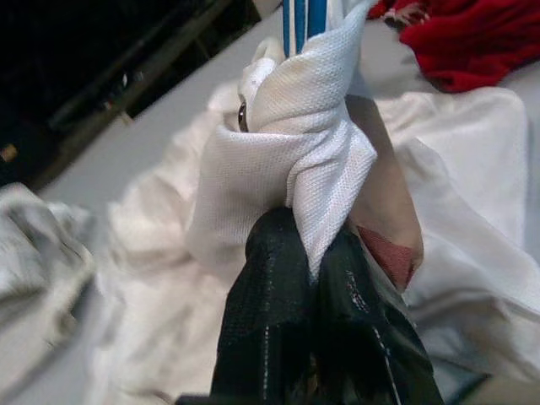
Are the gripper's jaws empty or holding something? Holding white fabric
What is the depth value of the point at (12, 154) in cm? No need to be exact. 101
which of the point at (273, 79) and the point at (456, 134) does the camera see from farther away point at (456, 134)
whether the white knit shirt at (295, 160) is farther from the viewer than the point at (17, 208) no
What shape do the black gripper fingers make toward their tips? Tapered, with rounded tips
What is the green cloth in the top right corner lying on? The cloth there is red, on a grey surface.
